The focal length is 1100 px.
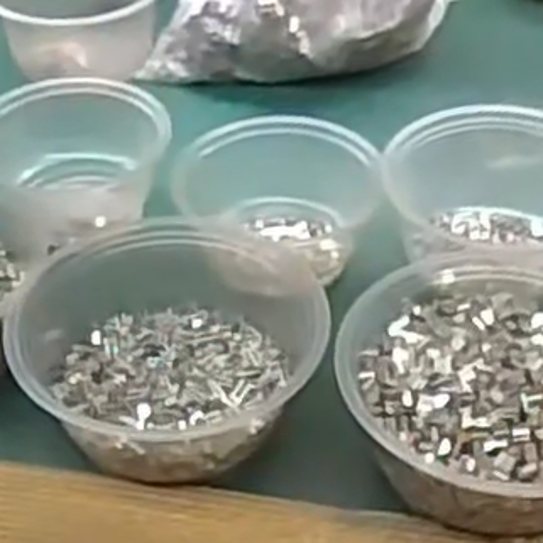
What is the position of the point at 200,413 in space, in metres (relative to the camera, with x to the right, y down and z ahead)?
(-0.030, 0.059, 0.454)

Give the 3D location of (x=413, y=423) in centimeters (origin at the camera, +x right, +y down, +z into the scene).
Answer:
(5.6, 6.0, 43.2)

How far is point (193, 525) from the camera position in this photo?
44.9 cm

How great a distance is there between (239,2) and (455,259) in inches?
8.83

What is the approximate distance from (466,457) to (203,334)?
0.150 m

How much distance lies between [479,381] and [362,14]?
0.308 metres

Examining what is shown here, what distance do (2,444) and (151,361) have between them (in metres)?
0.080

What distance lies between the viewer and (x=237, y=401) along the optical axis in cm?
46.4

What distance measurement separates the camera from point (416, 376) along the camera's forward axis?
0.445 meters

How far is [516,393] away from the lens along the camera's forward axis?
435 mm

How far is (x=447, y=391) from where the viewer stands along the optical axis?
437 mm

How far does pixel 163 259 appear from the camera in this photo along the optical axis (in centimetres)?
56.0

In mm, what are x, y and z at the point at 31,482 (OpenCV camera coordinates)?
(-104, 91, 465)

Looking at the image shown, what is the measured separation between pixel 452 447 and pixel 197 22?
0.371 metres

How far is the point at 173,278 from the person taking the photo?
21.71 inches

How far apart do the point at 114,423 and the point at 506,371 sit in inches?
6.30

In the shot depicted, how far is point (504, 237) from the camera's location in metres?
0.589

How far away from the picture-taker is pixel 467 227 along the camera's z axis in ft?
1.937
